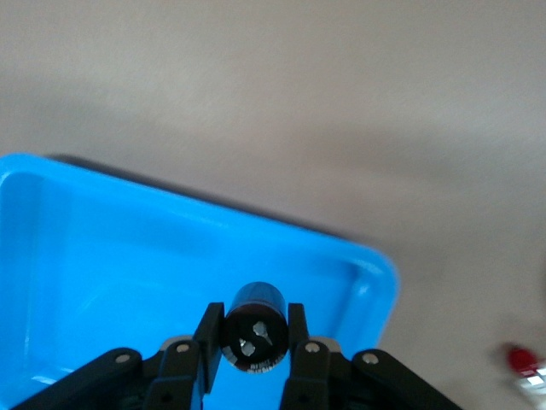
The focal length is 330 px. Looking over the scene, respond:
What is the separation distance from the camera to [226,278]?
0.30 m

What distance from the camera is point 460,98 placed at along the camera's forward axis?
0.826ft

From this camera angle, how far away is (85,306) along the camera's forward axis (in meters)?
0.31

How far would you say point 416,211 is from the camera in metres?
0.28

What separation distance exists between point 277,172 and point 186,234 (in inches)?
3.77

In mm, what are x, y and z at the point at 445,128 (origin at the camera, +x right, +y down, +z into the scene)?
(133, -63, 258)

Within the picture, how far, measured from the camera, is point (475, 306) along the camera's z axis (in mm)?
296

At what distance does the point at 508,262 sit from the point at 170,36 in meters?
0.33

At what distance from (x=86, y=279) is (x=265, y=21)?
0.27 m

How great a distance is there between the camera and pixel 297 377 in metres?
0.10

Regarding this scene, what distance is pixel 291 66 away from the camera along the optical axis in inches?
9.88

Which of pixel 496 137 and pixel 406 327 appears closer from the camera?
pixel 496 137

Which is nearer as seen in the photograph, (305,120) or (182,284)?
(305,120)

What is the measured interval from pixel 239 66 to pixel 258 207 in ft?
0.37

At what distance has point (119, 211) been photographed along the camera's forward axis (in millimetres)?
285

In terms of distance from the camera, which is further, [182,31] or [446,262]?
[446,262]

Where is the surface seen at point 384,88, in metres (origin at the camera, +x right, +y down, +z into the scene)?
(0.083, -0.092, 0.252)

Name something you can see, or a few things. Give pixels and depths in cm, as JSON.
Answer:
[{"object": "capacitor", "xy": [257, 342], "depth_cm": 14.1}]
